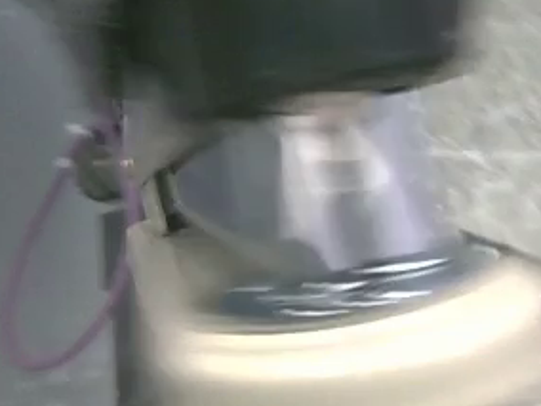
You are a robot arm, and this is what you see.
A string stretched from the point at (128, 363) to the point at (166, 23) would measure 464 millimeters.
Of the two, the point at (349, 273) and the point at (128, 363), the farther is the point at (128, 363).
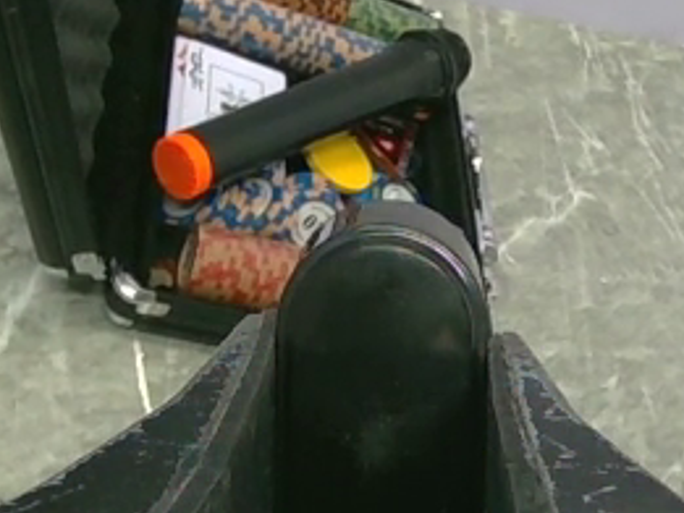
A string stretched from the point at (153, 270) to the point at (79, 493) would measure 435 millimeters.
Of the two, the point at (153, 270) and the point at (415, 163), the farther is the point at (415, 163).
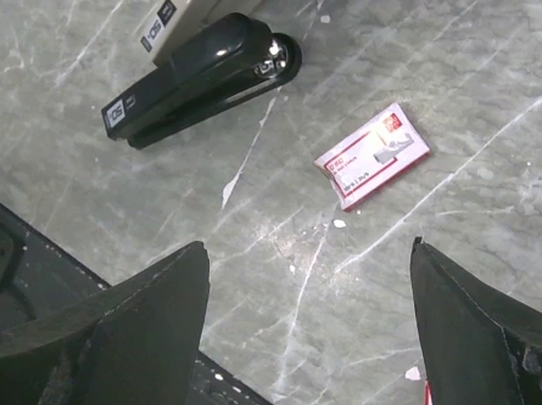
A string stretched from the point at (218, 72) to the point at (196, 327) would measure 207 millimeters.
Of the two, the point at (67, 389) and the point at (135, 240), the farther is the point at (135, 240).
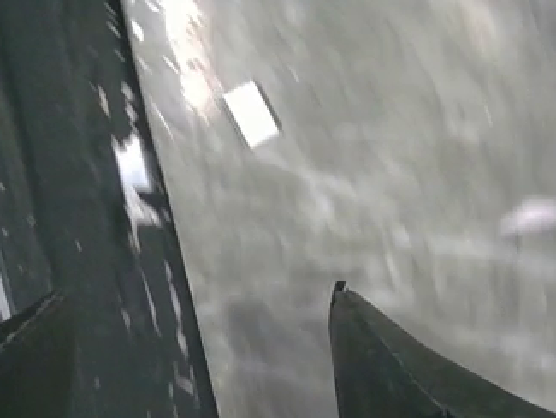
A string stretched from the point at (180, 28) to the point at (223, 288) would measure 88 millimeters.
